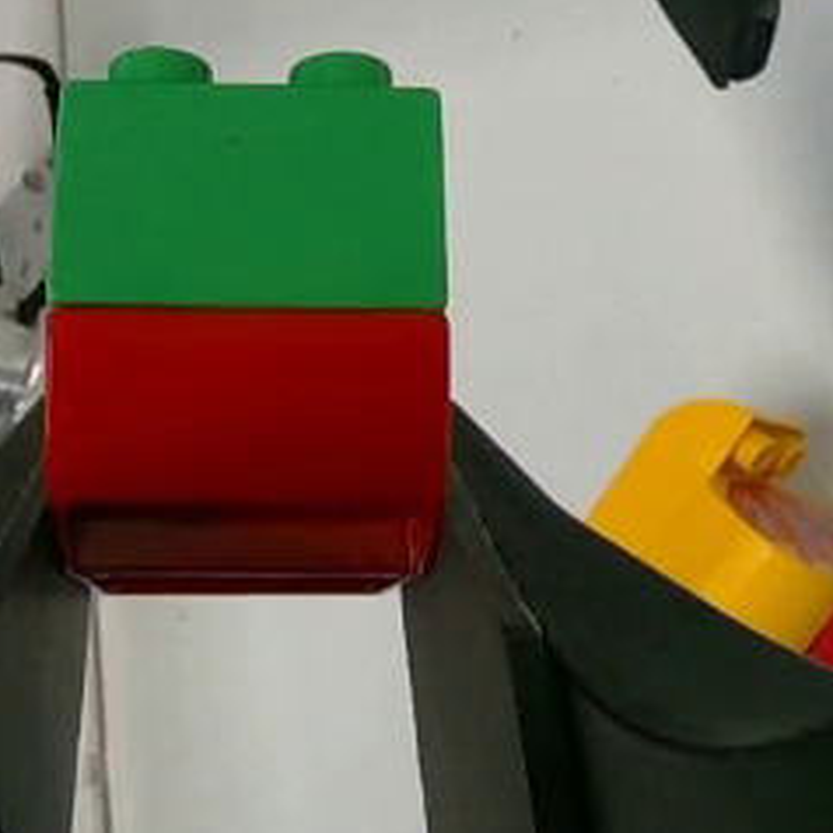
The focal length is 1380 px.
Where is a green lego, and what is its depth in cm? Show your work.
Location: (204, 194)
Endpoints: (58, 177), (440, 182)
Apparent size = √((440 - 58)² + (182 - 177)²) = 382 px
Physical size ≈ 3.1 cm
Depth = focal length · physical size / apparent size = 1380 · 3.1 / 382 = 11.2 cm
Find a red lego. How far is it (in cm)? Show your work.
Location: (229, 446)
Endpoints: (50, 449), (446, 449)
Apparent size = 446 - 50 = 396 px
Physical size ≈ 3.1 cm
Depth = focal length · physical size / apparent size = 1380 · 3.1 / 396 = 10.8 cm
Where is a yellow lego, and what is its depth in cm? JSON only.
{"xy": [705, 509], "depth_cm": 30.2}
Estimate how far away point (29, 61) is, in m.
0.787
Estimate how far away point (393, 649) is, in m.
0.438
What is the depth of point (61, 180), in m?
0.110
